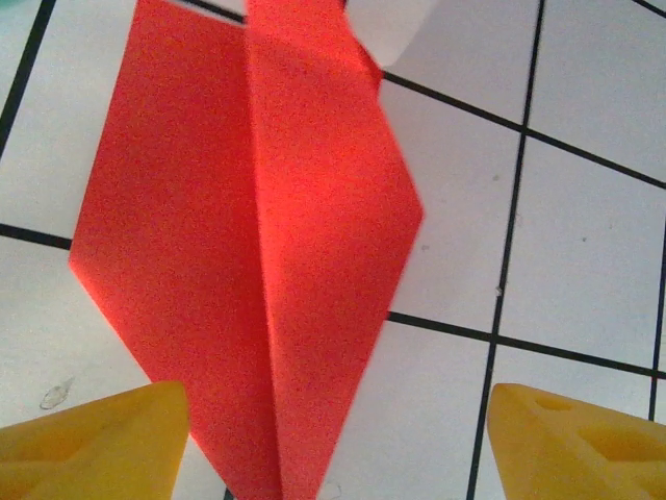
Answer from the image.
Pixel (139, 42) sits 148 millimetres from the camera.
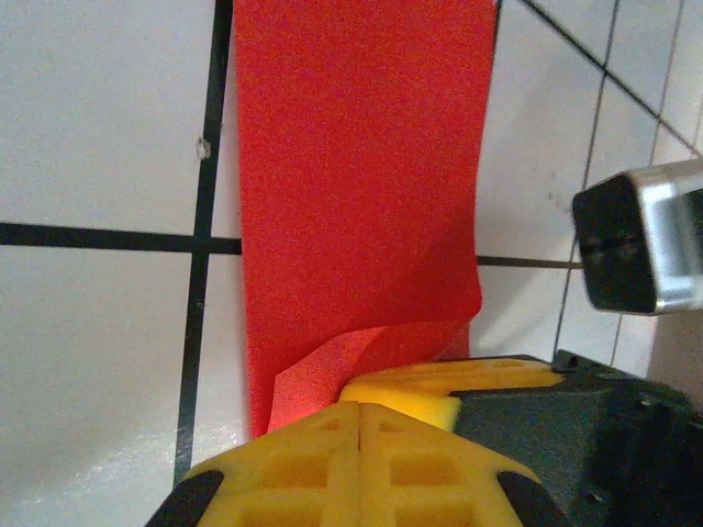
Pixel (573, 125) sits 206 millimetres from the camera.
